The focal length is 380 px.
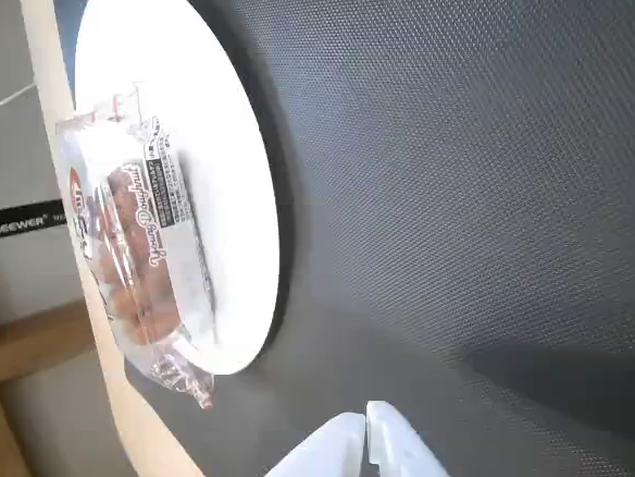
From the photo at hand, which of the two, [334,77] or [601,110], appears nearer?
[601,110]

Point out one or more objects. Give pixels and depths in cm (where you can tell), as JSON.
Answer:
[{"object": "dish", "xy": [231, 175], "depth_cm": 15.1}, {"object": "pack", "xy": [137, 251]}]

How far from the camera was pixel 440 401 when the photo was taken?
4.94 inches

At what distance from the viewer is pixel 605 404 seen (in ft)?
0.322

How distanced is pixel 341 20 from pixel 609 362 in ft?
0.364

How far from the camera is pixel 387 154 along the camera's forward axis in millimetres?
114

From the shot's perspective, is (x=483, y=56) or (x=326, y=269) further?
(x=326, y=269)

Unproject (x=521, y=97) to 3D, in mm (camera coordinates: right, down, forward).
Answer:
(45, -31, 93)

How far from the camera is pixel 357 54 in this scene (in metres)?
0.111

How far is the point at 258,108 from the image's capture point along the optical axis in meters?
0.136

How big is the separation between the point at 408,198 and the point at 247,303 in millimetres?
87

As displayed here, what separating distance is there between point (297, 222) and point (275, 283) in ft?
0.088

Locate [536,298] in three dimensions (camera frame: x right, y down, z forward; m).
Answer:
(0.055, 0.016, 0.102)

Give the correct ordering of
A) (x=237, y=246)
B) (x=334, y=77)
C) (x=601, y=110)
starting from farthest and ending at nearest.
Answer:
1. (x=237, y=246)
2. (x=334, y=77)
3. (x=601, y=110)

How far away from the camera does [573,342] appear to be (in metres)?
0.099

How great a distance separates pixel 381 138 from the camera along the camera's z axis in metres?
0.114

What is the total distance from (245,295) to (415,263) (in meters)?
0.079

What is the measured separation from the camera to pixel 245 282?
163mm
